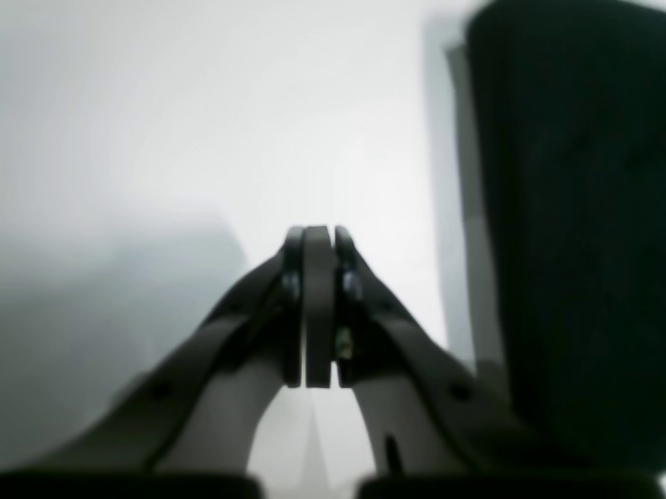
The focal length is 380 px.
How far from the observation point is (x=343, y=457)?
0.468ft

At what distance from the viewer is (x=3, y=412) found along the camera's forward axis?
0.14 meters

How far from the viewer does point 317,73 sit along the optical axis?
157 mm

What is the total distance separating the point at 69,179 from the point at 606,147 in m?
0.22

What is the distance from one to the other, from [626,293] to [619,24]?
0.368 ft

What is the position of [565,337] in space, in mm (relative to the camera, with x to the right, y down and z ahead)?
(89, 34, 148)

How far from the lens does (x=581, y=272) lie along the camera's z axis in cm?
15.1

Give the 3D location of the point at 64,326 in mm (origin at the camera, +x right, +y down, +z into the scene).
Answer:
(-104, 30, 140)

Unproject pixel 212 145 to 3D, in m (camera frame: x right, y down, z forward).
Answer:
(-0.049, -0.042, 0.151)

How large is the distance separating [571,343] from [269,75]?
0.524 ft

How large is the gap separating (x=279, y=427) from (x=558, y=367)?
0.355ft

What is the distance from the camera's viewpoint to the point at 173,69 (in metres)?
0.15

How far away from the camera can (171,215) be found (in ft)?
0.48

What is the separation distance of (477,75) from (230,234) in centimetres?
12.0

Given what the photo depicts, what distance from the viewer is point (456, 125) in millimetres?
157

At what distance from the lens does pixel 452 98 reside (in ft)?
0.52

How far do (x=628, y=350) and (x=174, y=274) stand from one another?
6.96 inches

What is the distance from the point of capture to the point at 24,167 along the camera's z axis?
5.77 inches
